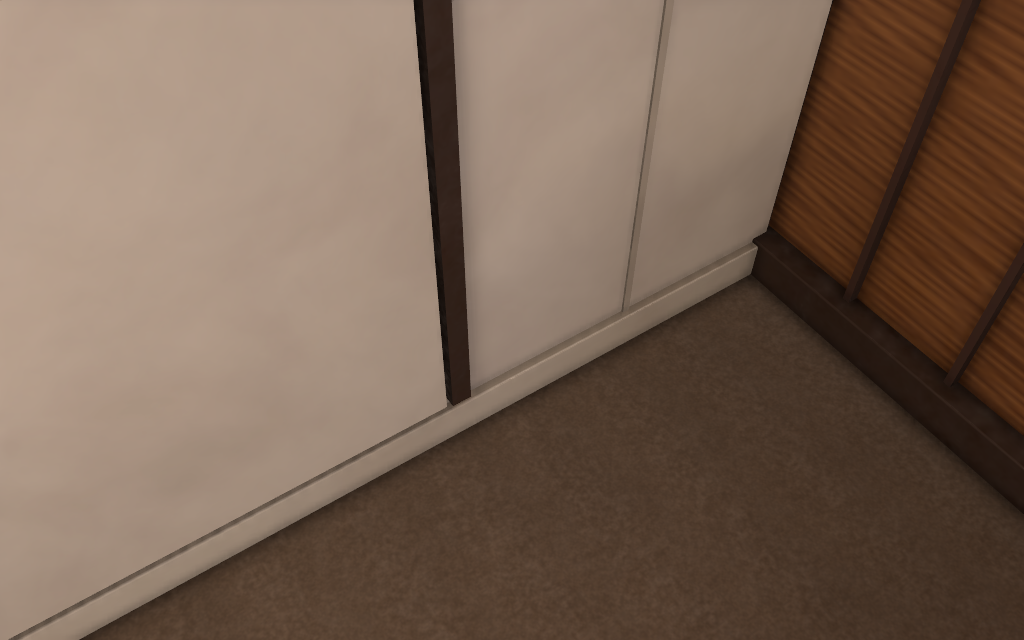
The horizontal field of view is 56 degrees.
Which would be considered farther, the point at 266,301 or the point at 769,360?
the point at 769,360

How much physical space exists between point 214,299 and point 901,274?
1302 millimetres

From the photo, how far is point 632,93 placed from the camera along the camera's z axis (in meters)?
1.546

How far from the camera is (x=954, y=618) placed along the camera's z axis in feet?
5.421

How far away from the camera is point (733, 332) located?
2.069m

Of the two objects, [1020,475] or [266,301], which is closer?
[266,301]

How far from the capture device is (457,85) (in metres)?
1.317

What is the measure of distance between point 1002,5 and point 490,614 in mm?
1277

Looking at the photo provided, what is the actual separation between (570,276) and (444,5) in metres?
0.721

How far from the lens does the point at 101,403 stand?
4.195ft

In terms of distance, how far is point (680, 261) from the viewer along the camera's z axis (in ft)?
6.547

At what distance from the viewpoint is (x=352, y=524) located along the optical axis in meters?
1.766

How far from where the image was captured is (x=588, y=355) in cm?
199.0

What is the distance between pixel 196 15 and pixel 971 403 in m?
1.541

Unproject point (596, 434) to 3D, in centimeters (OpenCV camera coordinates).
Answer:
(16.8, 22.8, 189.7)

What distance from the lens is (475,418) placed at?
6.213 feet

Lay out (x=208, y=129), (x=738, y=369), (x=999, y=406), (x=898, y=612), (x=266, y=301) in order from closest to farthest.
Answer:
1. (x=208, y=129)
2. (x=266, y=301)
3. (x=898, y=612)
4. (x=999, y=406)
5. (x=738, y=369)

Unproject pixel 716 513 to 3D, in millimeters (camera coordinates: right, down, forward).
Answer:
(382, 361, 1783)

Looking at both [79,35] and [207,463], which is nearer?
[79,35]

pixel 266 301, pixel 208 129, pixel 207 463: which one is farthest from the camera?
pixel 207 463

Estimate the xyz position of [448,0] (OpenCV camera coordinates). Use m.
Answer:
(-0.078, -0.390, 1.166)

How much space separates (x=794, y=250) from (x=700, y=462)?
551mm

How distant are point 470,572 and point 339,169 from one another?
31.74 inches
